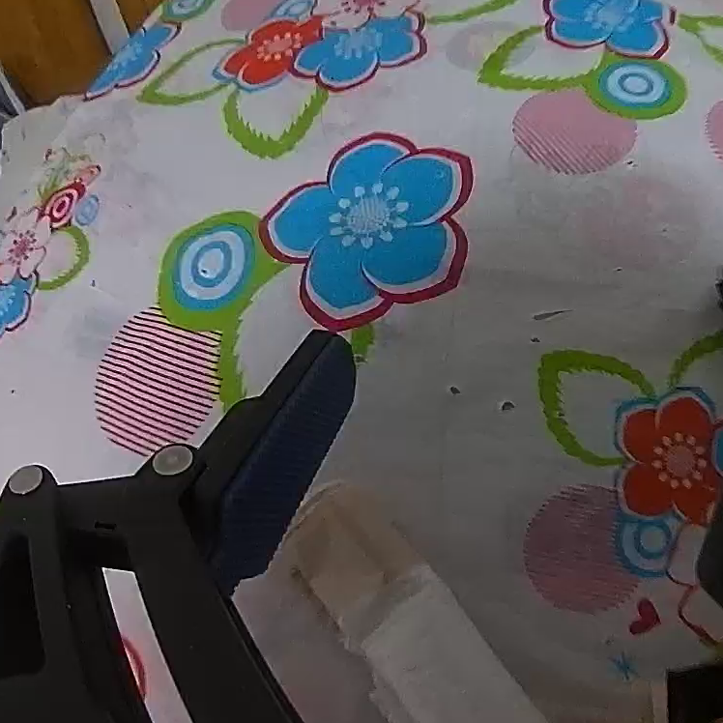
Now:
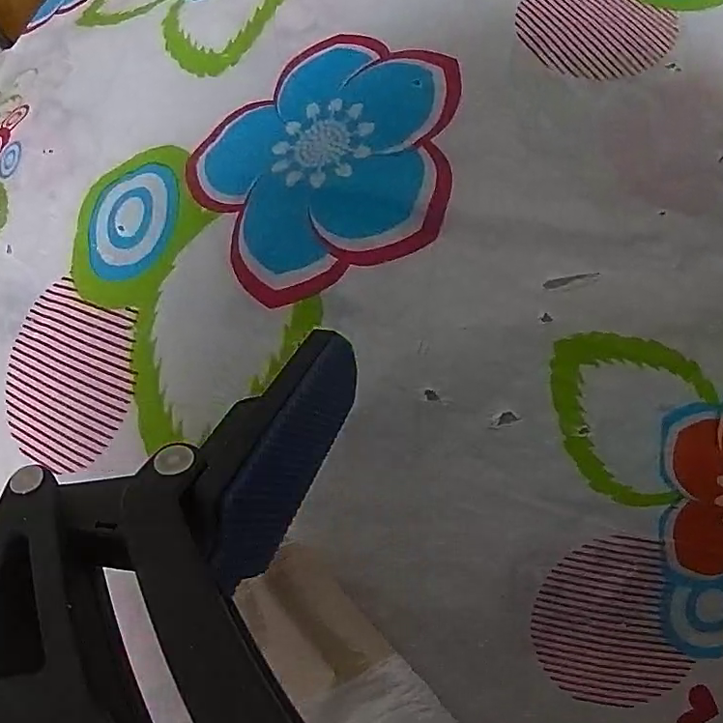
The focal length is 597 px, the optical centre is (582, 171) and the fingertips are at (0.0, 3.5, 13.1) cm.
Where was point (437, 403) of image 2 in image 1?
[457, 396]
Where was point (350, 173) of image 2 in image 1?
[391, 238]
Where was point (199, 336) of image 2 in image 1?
[276, 353]
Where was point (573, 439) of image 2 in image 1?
[553, 420]
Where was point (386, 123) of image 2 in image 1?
[417, 202]
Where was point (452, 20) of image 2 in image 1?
[464, 125]
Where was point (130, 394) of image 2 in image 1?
[216, 395]
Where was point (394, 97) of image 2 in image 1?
[422, 183]
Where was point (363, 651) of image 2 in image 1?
[401, 559]
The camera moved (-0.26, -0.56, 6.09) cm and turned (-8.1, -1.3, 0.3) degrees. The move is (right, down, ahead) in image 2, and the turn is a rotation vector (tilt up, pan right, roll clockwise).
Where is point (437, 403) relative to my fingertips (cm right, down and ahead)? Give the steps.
Same point in image 1: (457, 396)
Lens distortion: significant, but it mostly cancels in the depth
Corrected for the turn = (457, 396) rotated by (8.1, 1.3, -0.3) degrees = (477, 304)
Disparity in y = 304 - 403 = -99 px
Pixels from centre = 304 - 171 = 133 px
Depth = (focal length * move down - pixels from centre * move ahead) / disparity = (597 * (-0.56) - 133 * 6.09) / (-99) = (-334.32 - 809.97) / (-99) = -1144.29 / (-99) = 11.6 cm
Right of the camera ≈ -3.0 cm
Down from the camera ≈ 4.8 cm
From the fingertips = (right, down, depth) - fingertips = (-3.0, 4.8, 11.6) - (0.0, 3.5, 13.1) = (-3.0, 1.3, -1.5) cm
Is that point where the fingertips would close? maybe
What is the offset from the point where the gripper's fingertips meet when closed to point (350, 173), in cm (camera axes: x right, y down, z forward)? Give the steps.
Same point in image 1: (391, 238)
Lens distortion: small
Corrected for the turn = (391, 238) rotated by (8.1, 1.3, -0.3) degrees = (407, 154)
Disparity in x = 407 - 350 = 57 px
Pixels from centre = 407 - 582 = -175 px
Depth = (focal length * move right - pixels from centre * move ahead) / disparity = (597 * (-0.26) - (-175) * 6.09) / 57 = (-155.22 - (-1065.75)) / 57 = 910.53 / 57 = 16.0 cm
Right of the camera ≈ -6.6 cm
Down from the camera ≈ 0.1 cm
From the fingertips = (right, down, depth) - fingertips = (-6.6, 0.1, 16.0) - (0.0, 3.5, 13.1) = (-6.6, -3.4, 2.9) cm
Is that point where the fingertips would close? no
